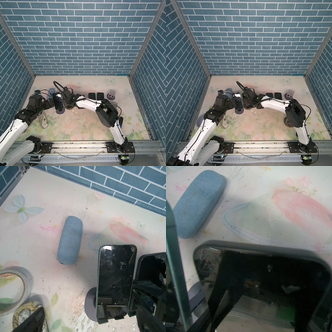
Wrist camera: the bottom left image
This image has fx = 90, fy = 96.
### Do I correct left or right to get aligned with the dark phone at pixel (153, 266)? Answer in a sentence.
From the hand's current position, the dark phone at pixel (153, 266) is to the right.

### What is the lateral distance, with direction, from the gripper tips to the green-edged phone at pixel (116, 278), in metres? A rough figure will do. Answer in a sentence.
The lateral offset of the green-edged phone at pixel (116, 278) from the gripper fingertips is 0.05 metres to the right.

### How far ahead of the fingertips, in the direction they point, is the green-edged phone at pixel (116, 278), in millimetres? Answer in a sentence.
Along where the gripper points, the separation between its tips and the green-edged phone at pixel (116, 278) is 75 millimetres.

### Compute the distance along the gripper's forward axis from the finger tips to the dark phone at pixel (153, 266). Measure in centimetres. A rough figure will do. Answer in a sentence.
The gripper's remaining advance to be level with the dark phone at pixel (153, 266) is 10 centimetres.

